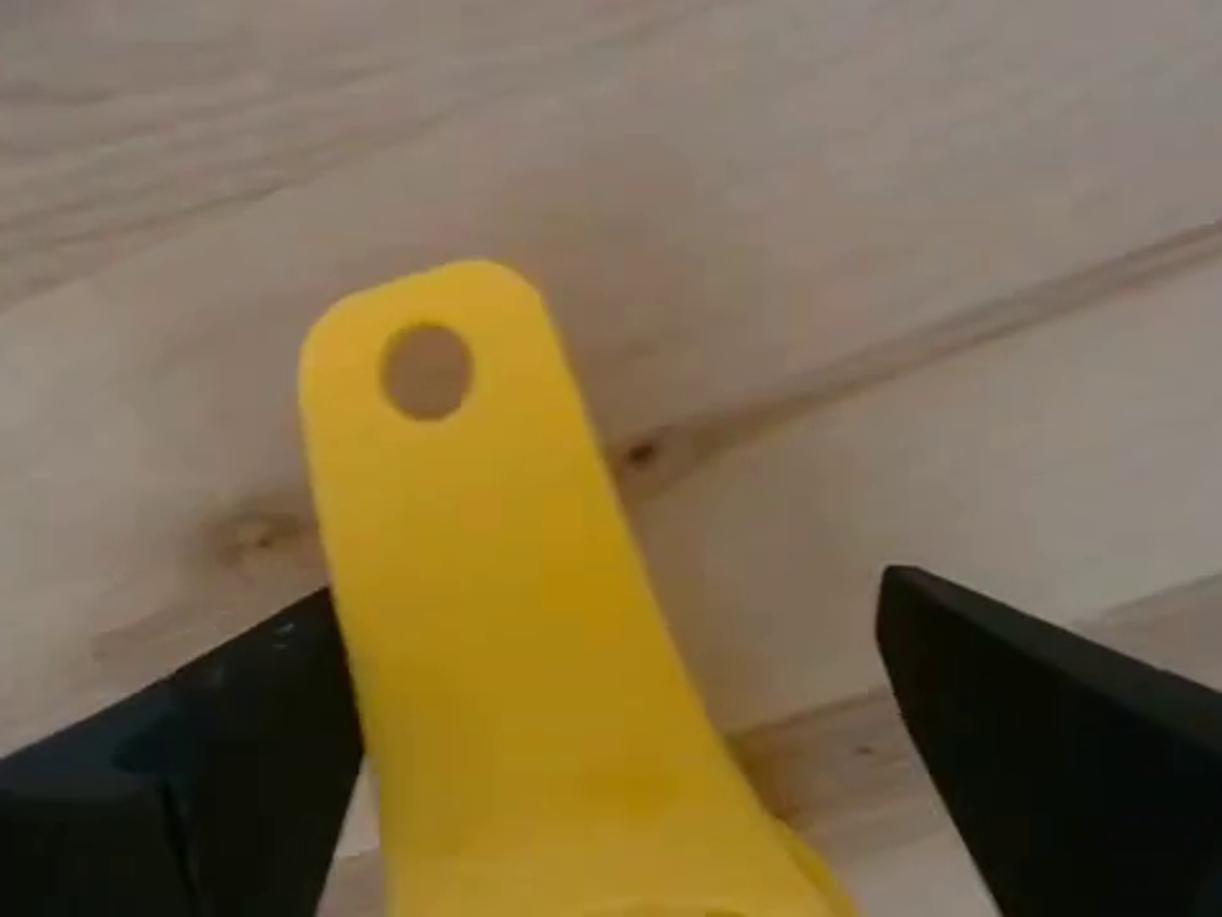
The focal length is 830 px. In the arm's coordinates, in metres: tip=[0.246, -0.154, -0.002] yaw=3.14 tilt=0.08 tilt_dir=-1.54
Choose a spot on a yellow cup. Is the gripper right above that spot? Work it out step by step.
Yellow cup: pixel (490, 612)
Spot straight below the gripper: (625, 610)
Offset right in the picture ≈ -0.016 m
Offset up in the picture ≈ 0.010 m
Picture right, in the arm's axes = (cos(yaw), sin(yaw)) = (cos(3.14), sin(3.14)) = (-1.000, 0.002)
Picture up, in the arm's axes = (-sin(yaw), cos(yaw)) = (-0.002, -1.000)
Move = offset right × picture right + offset up × picture up = -0.016 × (-1.000, 0.002) + 0.010 × (-0.002, -1.000) = (0.016, -0.010) m
Goal = tip + move = (0.246, -0.154) + (0.016, -0.010) = (0.262, -0.164) m
Length of the move = √(0.016² + (-0.010)²) = 0.019 m
Lined up (within 0.02 m)? 0.019 < 0.02, so yes
